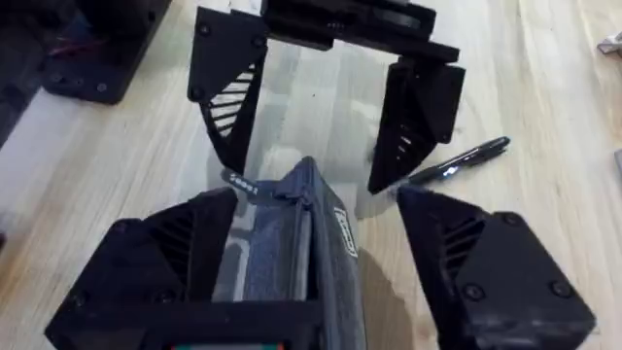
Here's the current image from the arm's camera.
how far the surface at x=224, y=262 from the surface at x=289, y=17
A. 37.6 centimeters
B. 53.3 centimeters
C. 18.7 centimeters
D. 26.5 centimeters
C
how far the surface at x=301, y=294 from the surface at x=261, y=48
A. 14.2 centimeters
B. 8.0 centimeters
A
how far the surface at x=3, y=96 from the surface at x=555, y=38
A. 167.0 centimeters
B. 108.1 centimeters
A
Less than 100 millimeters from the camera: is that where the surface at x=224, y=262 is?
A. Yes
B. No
B
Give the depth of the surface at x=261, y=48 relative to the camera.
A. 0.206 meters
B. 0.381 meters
A
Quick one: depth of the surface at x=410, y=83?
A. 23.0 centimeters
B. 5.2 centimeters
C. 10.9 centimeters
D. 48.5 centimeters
A
